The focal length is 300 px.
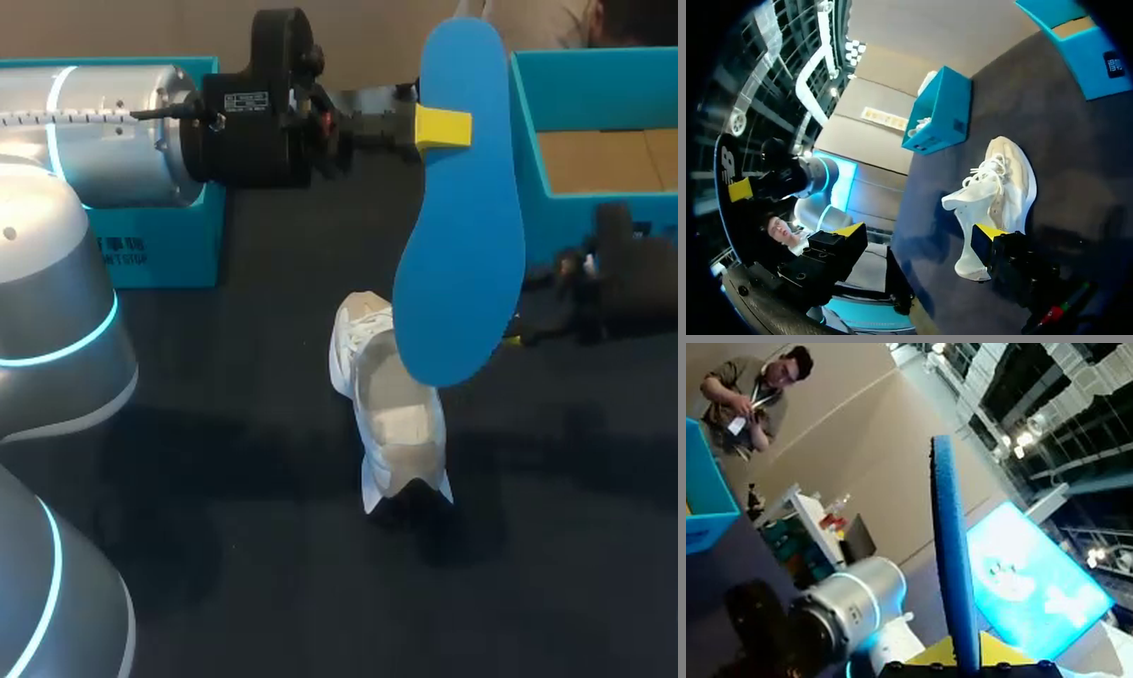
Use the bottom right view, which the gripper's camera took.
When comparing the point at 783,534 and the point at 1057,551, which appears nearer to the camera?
the point at 1057,551

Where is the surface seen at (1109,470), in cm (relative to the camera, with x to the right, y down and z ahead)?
(404.5, -87.1, 500.6)

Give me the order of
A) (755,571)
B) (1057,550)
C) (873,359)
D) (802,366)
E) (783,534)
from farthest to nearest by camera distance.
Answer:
(873,359), (783,534), (1057,550), (802,366), (755,571)

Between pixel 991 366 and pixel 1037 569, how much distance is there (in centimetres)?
552.7

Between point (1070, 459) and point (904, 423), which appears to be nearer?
point (904, 423)

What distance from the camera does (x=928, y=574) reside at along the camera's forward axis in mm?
2194

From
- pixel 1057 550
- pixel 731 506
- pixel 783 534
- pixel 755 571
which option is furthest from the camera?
pixel 783 534

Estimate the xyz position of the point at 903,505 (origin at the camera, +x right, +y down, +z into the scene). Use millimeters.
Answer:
(-51, -38, 2348)

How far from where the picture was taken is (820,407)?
2462mm

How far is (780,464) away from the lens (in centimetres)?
254.6

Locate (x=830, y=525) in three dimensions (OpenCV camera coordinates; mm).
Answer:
(-514, 90, 1867)

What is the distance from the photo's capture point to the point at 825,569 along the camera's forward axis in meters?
1.73

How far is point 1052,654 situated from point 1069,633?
5.99 inches

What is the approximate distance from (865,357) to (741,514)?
1960 millimetres

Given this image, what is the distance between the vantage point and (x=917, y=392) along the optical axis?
98.50 inches

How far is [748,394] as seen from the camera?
140.6 cm

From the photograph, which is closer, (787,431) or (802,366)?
(802,366)

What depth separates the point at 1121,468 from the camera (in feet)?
15.34

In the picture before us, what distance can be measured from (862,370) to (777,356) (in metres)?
0.79

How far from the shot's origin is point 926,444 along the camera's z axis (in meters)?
2.41

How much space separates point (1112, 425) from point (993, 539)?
4488 mm

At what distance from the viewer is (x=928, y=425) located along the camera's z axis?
7.997 ft

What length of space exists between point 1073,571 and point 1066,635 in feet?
1.26
